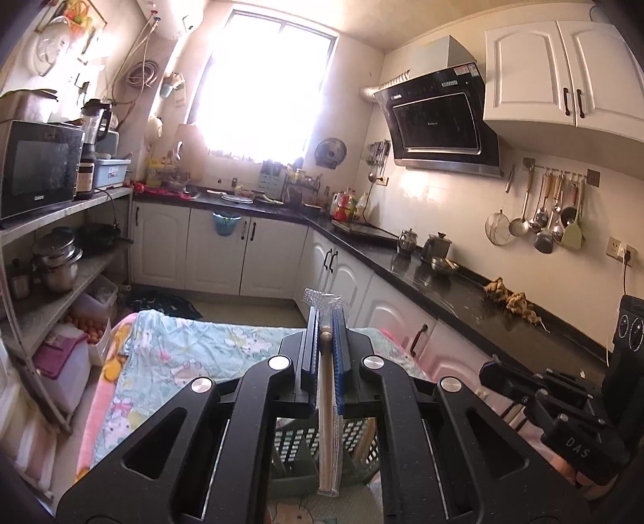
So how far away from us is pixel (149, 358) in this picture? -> 0.403 meters.
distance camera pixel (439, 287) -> 0.853 meters.
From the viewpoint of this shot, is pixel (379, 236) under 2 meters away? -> Yes.
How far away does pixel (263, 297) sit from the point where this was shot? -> 1.883 meters.
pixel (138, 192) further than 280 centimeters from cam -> No.
